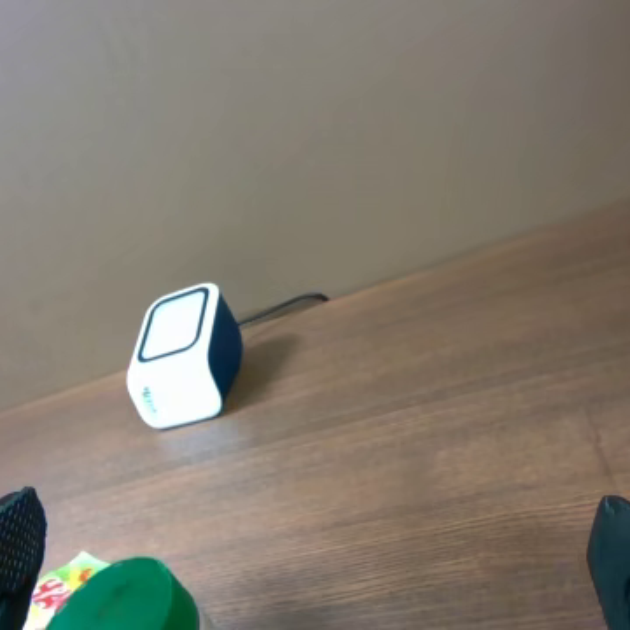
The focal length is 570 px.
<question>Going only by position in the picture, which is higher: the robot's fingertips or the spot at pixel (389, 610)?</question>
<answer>the robot's fingertips</answer>
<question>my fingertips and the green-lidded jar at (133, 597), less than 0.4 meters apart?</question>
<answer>yes</answer>
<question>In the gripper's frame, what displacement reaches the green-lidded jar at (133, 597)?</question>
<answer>left by 0.079 meters, down by 0.140 meters, forward by 0.096 meters</answer>
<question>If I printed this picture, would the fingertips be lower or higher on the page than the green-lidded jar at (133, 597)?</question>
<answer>higher</answer>
